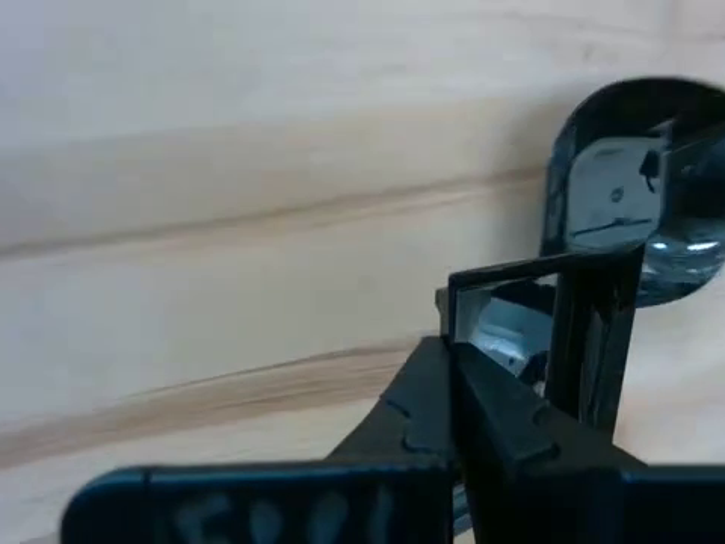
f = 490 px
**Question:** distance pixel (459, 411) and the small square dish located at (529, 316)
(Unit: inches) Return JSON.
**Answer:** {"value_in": 2.1}

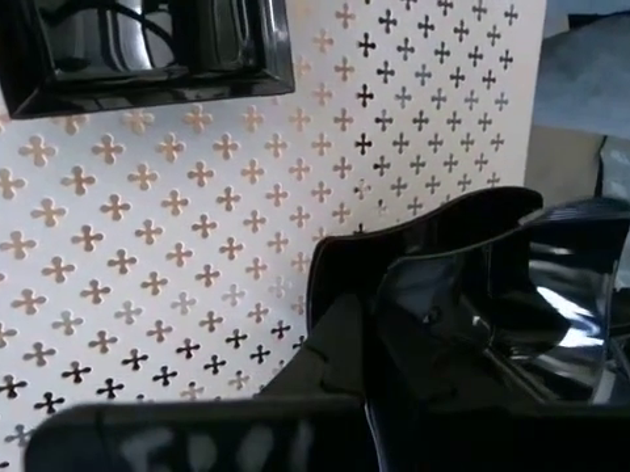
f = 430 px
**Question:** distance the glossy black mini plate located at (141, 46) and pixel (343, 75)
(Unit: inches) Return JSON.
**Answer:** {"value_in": 2.6}

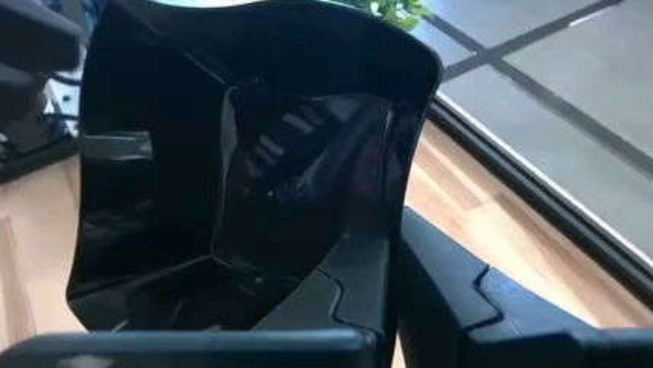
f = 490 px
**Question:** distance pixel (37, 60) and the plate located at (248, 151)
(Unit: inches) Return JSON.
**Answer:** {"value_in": 2.4}

